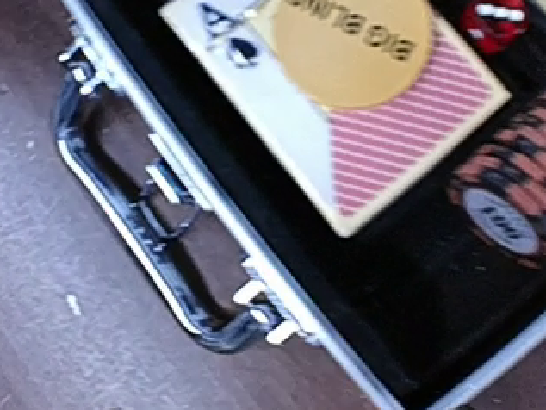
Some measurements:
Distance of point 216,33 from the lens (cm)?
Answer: 17.2 centimeters
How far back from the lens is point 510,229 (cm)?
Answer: 15.7 centimeters
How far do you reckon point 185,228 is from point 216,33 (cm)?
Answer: 6.5 centimeters
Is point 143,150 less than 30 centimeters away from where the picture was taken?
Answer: Yes
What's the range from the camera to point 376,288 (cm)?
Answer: 18.0 centimeters
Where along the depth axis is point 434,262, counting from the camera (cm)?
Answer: 18.0 centimeters
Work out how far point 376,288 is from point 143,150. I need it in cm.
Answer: 9.2 centimeters
